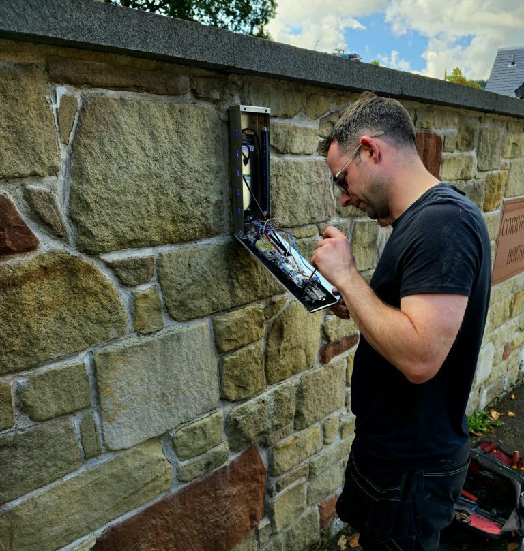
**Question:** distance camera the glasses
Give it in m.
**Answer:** Roughly 1.33 m.

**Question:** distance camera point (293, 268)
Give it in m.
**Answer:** Roughly 1.32 m.

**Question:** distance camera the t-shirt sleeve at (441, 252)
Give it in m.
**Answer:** Roughly 1.10 m.

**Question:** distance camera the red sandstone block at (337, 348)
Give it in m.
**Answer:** Roughly 1.76 m.

